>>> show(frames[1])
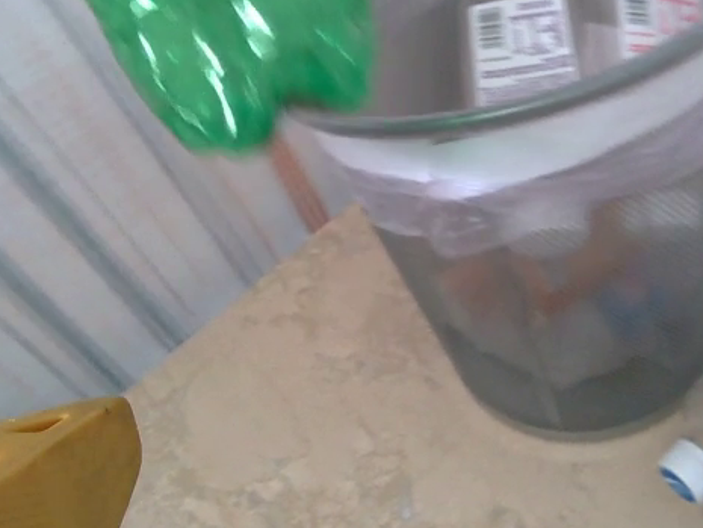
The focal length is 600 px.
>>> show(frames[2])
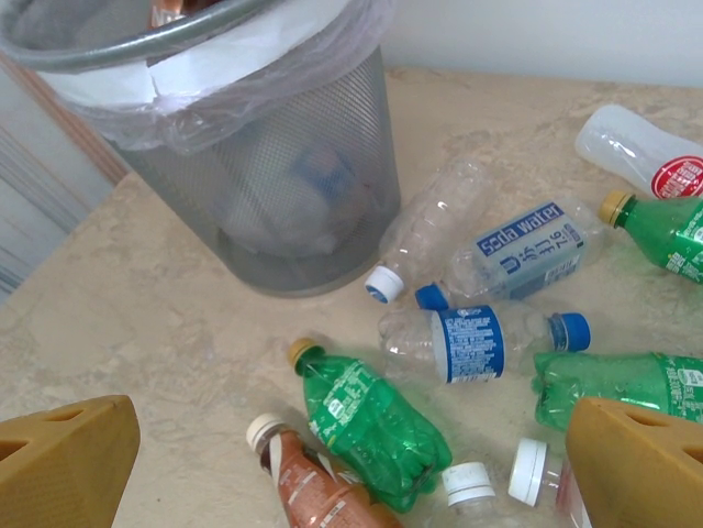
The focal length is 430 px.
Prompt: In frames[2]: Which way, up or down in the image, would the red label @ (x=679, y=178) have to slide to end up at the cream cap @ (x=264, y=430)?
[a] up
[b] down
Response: b

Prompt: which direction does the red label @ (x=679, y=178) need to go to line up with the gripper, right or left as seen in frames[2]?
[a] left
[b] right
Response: a

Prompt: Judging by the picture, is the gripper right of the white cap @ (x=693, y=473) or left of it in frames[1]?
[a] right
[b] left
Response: b

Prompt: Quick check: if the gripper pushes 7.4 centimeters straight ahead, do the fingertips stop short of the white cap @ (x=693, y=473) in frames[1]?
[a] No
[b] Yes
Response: b

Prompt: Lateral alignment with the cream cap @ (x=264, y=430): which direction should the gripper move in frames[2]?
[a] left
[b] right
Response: a

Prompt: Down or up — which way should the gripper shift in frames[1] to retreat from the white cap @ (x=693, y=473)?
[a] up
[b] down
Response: a

